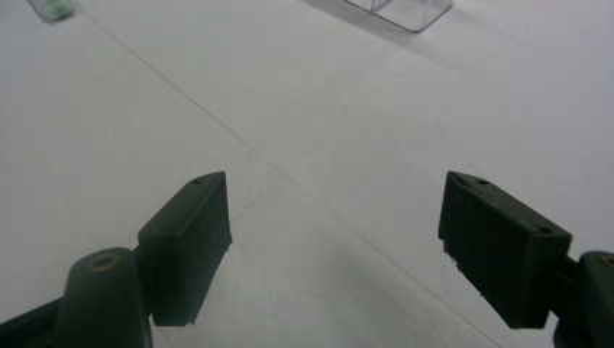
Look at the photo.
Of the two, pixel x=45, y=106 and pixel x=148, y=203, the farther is pixel x=45, y=106.
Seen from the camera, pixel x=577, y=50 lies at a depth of 0.230 m.
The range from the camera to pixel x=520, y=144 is 0.187 m.
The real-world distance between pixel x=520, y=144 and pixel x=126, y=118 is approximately 0.246 m.
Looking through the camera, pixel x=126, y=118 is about 0.203 m away.
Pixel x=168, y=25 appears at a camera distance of 0.256 m.
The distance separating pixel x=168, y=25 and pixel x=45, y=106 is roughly 0.109 m.
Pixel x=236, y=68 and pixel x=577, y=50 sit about 0.249 m from each other.
